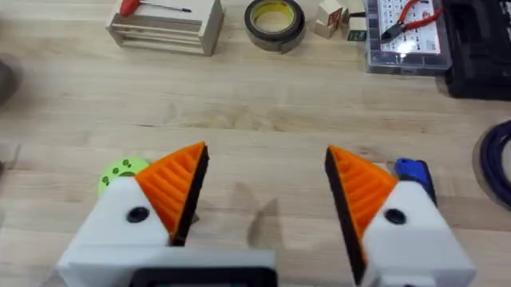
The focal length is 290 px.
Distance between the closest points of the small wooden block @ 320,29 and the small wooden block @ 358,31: 2.1 cm
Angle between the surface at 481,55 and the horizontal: 4°
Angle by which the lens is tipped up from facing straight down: 21°
